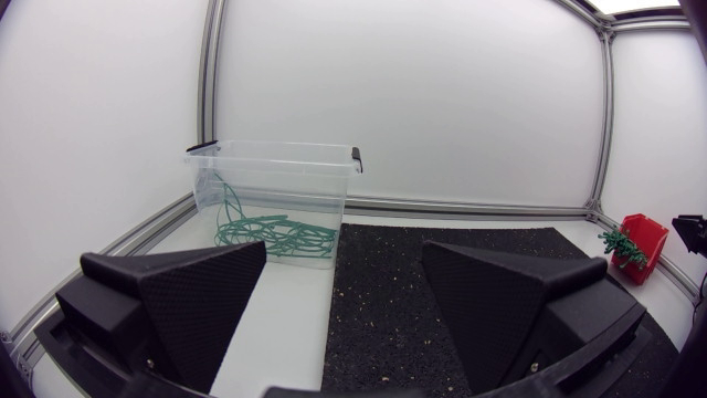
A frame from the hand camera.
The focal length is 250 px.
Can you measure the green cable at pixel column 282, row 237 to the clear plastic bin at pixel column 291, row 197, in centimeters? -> approx. 6.8 cm
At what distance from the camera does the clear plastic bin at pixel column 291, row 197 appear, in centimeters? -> approx. 34.2 cm
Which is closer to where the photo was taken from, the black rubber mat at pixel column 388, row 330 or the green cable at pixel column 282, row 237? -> the black rubber mat
